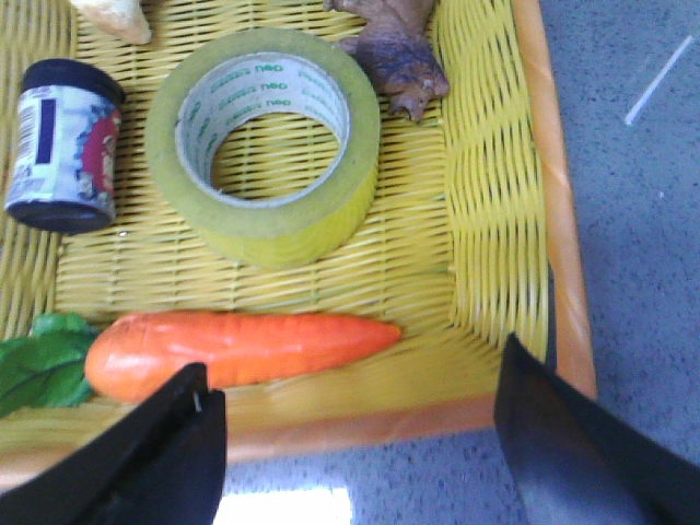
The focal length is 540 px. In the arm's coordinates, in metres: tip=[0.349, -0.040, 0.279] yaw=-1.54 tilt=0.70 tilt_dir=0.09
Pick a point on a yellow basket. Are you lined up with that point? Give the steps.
Yellow basket: at (457, 243)
Spot straight below the gripper: (372, 416)
Gap right in the picture ~ 0.046 m
Gap up in the picture ~ 0.087 m
Picture right, in the arm's axes = (cos(yaw), sin(yaw)) = (cos(-1.54), sin(-1.54)) = (0.031, -1.000)
Picture up, in the arm's axes = (-sin(yaw), cos(yaw)) = (1.000, 0.031)
Move = gap right * picture right + gap up * picture up = 0.046 * (0.031, -1.000) + 0.087 * (1.000, 0.031) = (0.088, -0.043) m
Goal = tip + move = (0.349, -0.040) + (0.088, -0.043) = (0.437, -0.083) m
Distance to move = sqrt(0.088**2 + (-0.043)**2) = 0.098 m
Lined up (within 0.02 m)? 0.098 >= 0.02, so no
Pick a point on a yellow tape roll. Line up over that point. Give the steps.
Yellow tape roll: at (252, 73)
Spot straight below the gripper: (372, 416)
Gap right in the picture ~ -0.057 m
Gap up in the picture ~ 0.167 m
Picture right, in the arm's axes = (cos(yaw), sin(yaw)) = (cos(-1.54), sin(-1.54)) = (0.031, -1.000)
Picture up, in the arm's axes = (-sin(yaw), cos(yaw)) = (1.000, 0.031)
Move = gap right * picture right + gap up * picture up = -0.057 * (0.031, -1.000) + 0.167 * (1.000, 0.031) = (0.165, 0.062) m
Goal = tip + move = (0.349, -0.040) + (0.165, 0.062) = (0.514, 0.022) m
Distance to move = sqrt(0.165**2 + 0.062**2) = 0.176 m
Lined up before moving (within 0.02 m)? 0.176 >= 0.02, so no
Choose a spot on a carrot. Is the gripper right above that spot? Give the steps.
Carrot: at (137, 354)
Spot straight below the gripper: (372, 416)
Gap right in the picture ~ -0.100 m
Gap up in the picture ~ 0.027 m
Picture right, in the arm's axes = (cos(yaw), sin(yaw)) = (cos(-1.54), sin(-1.54)) = (0.031, -1.000)
Picture up, in the arm's axes = (-sin(yaw), cos(yaw)) = (1.000, 0.031)
Move = gap right * picture right + gap up * picture up = -0.100 * (0.031, -1.000) + 0.027 * (1.000, 0.031) = (0.024, 0.101) m
Goal = tip + move = (0.349, -0.040) + (0.024, 0.101) = (0.373, 0.061) m
Distance to move = sqrt(0.024**2 + 0.101**2) = 0.104 m
Lined up (within 0.02 m)? 0.104 >= 0.02, so no
